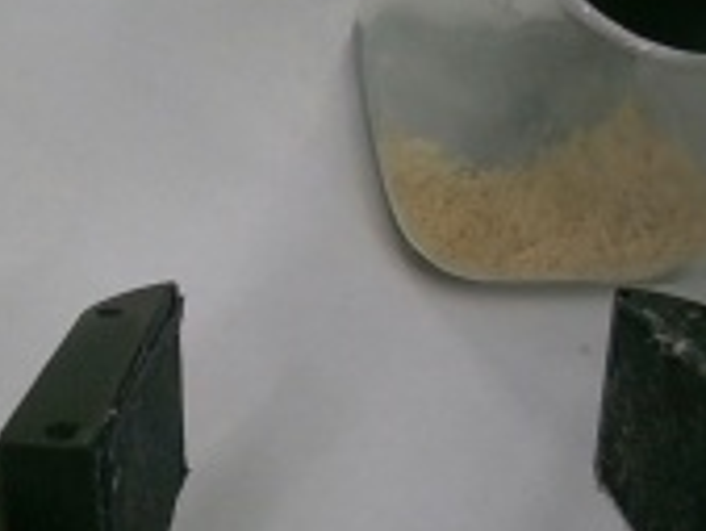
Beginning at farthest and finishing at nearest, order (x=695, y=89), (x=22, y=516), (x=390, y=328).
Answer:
(x=390, y=328)
(x=695, y=89)
(x=22, y=516)

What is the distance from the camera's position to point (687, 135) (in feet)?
0.508

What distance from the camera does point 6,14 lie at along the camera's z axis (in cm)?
17.5

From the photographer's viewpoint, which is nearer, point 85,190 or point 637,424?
point 637,424

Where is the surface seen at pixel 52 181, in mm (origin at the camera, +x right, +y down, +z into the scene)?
(-54, -15, 161)

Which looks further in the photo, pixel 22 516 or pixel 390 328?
pixel 390 328

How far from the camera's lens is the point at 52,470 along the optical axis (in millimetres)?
69

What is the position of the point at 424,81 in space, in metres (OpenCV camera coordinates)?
(0.013, -0.034, 0.173)

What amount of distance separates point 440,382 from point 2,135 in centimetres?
9.1

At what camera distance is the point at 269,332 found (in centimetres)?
15.9

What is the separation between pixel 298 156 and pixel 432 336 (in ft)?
0.144

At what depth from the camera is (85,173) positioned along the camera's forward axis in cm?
16.3

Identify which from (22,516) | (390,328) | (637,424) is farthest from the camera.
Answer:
(390,328)

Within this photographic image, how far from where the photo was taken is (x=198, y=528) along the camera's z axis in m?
0.138

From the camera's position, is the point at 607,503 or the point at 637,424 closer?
the point at 637,424

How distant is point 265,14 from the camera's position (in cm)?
19.5

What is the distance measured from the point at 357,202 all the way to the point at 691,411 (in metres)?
0.102

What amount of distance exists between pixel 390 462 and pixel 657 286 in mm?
75

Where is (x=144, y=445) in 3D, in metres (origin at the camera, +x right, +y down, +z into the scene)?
(-0.020, 0.017, 0.084)

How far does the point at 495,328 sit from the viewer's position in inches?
6.83

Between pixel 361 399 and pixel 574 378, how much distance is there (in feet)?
0.143

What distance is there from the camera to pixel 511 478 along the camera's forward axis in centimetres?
15.9
